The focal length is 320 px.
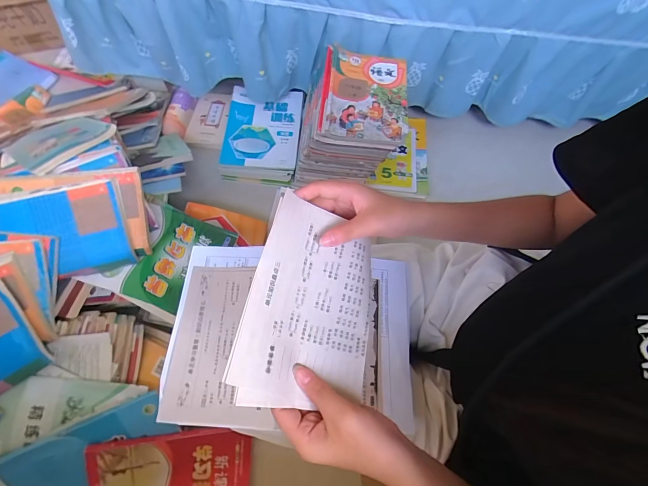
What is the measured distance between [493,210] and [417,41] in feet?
2.040

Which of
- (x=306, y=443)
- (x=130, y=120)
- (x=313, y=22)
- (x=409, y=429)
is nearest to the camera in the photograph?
(x=306, y=443)

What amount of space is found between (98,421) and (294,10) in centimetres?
95.2

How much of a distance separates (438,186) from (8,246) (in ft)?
3.906

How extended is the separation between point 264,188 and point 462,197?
75.6 cm

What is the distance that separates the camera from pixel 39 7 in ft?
3.385

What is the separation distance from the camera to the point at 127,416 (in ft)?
1.975

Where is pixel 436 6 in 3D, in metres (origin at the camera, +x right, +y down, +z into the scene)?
(0.256, -0.540, 0.729)

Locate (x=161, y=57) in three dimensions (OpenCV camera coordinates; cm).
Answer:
(-44.7, -51.2, 88.1)

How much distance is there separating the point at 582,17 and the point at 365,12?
507 millimetres

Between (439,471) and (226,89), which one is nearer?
(439,471)

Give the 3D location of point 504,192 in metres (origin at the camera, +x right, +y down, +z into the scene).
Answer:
(0.683, -0.192, 1.212)

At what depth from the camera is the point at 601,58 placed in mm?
841

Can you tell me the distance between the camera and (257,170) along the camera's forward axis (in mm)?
893

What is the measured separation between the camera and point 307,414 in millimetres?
271

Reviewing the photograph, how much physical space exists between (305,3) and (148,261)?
2.230 feet

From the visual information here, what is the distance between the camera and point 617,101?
98.2 cm

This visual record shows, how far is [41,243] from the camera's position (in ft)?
1.980

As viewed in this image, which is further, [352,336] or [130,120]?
[130,120]

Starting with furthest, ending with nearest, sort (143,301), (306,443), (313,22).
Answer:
(313,22) → (143,301) → (306,443)

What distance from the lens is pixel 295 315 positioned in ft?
0.959

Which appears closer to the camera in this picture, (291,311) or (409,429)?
(291,311)

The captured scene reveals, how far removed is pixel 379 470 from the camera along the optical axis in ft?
0.826
